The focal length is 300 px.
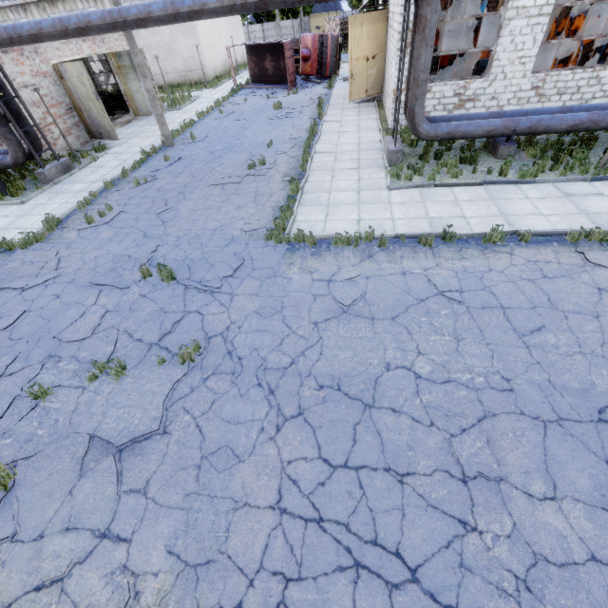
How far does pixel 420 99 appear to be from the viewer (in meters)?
10.3

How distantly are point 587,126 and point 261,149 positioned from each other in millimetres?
12674

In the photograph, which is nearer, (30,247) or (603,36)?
(30,247)

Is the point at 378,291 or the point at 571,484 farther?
the point at 378,291

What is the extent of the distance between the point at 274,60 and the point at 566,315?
100 ft

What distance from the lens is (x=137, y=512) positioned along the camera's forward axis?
4180 mm

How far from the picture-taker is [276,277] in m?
7.58

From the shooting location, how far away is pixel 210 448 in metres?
4.70

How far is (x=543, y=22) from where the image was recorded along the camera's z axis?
38.6 feet

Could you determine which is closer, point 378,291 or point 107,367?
point 107,367

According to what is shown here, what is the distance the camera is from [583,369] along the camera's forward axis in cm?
503

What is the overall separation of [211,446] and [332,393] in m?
2.08

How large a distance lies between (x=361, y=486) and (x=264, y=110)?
23.3 m

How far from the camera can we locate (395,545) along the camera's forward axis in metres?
3.65

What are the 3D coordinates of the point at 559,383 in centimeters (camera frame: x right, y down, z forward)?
(411, 128, 490)

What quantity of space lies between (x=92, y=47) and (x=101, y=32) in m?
13.7

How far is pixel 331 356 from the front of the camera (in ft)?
18.7

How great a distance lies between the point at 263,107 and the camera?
21688 mm

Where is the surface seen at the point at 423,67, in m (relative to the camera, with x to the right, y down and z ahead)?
(3.82, -7.57, 9.74)

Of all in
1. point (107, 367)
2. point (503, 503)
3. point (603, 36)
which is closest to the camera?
point (503, 503)

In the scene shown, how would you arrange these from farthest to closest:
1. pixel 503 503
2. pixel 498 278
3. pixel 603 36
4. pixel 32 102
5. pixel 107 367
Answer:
1. pixel 32 102
2. pixel 603 36
3. pixel 498 278
4. pixel 107 367
5. pixel 503 503

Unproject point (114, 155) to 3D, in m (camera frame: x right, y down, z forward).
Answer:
(-10.49, -8.23, 16.83)

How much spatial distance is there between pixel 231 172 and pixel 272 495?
12.5 meters
